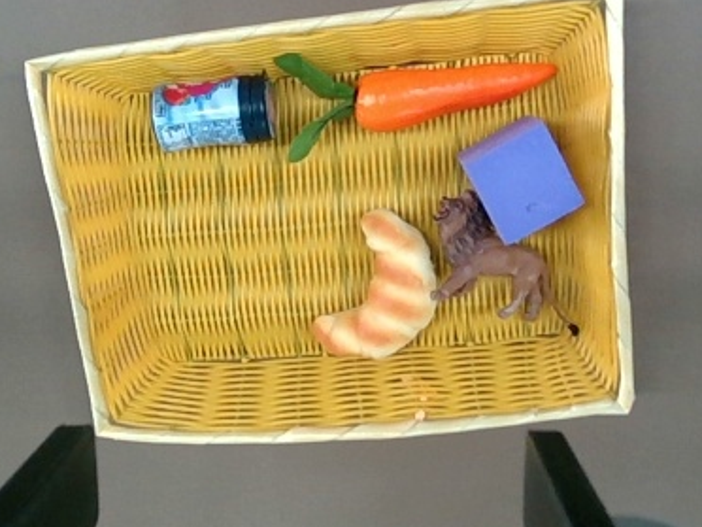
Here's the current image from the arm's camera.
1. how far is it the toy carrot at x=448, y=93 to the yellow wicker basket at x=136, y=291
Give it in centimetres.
28.5 cm
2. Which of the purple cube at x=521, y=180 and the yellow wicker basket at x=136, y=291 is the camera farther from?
the yellow wicker basket
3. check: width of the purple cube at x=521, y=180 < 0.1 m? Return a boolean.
true
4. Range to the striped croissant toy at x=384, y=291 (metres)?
0.532 m
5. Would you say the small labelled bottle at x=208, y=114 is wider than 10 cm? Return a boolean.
false
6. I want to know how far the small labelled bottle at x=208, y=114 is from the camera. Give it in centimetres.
49.6 cm
